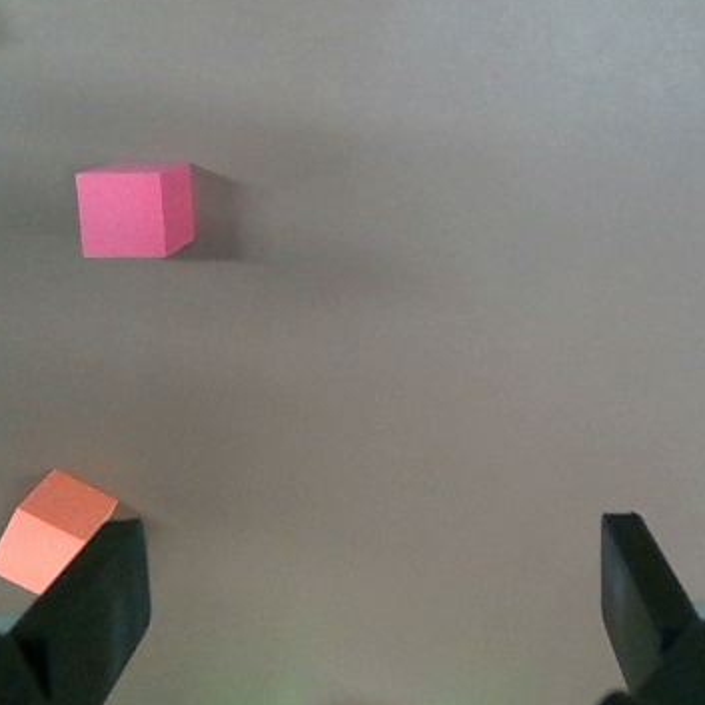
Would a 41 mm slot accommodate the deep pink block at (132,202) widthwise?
no
